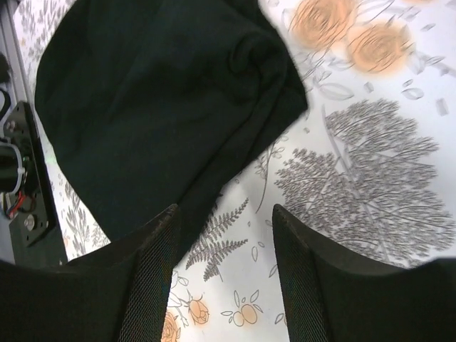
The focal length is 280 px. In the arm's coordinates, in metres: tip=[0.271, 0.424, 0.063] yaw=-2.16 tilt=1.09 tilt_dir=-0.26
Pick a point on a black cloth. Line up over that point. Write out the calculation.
Black cloth: pixel (162, 95)
Where the gripper would land: (263, 209)
Offset right in the image ≈ -0.069 m
Offset up in the image ≈ 0.086 m
Image right, in the arm's axes = (cos(yaw), sin(yaw)) = (cos(-2.16), sin(-2.16)) = (-0.556, -0.831)
Image up, in the arm's axes = (-sin(yaw), cos(yaw)) = (0.831, -0.556)
Move = offset right × image right + offset up × image up = -0.069 × (-0.556, -0.831) + 0.086 × (0.831, -0.556) = (0.110, 0.010) m
Target = tip + move = (0.271, 0.424) + (0.110, 0.010) = (0.381, 0.434) m
Distance to move = √(0.110² + 0.010²) = 0.110 m
Lined up before the move (within 0.02 m)? 0.110 ≥ 0.02, so no
